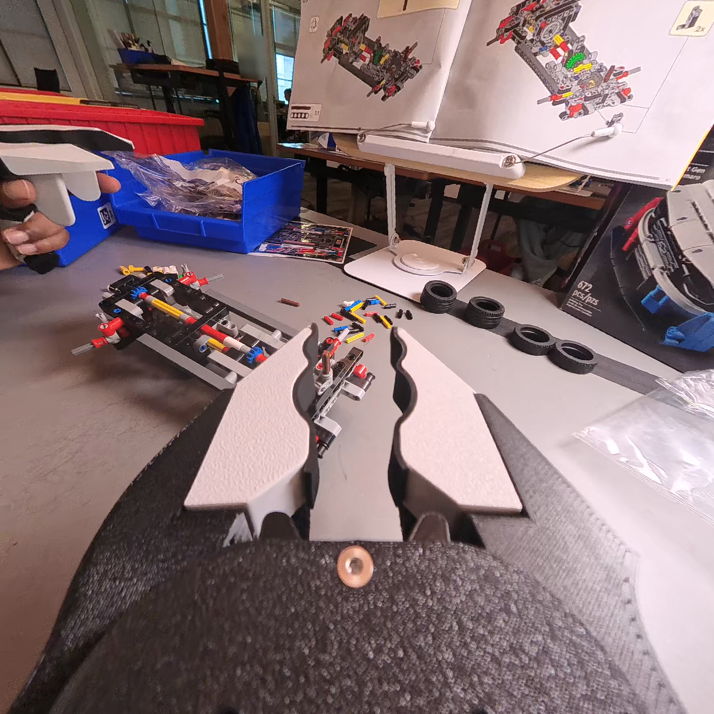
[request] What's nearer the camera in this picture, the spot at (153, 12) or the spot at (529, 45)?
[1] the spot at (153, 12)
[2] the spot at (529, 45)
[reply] [2] the spot at (529, 45)
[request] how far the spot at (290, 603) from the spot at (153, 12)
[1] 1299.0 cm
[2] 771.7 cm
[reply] [2] 771.7 cm
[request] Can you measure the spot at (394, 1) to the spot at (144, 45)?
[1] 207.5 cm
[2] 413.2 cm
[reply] [2] 413.2 cm
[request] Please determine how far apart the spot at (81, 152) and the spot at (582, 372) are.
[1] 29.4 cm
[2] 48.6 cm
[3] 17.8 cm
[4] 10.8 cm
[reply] [2] 48.6 cm
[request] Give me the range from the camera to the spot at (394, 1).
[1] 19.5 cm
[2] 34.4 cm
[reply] [2] 34.4 cm
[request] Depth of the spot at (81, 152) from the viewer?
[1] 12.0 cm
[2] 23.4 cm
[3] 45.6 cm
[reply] [2] 23.4 cm
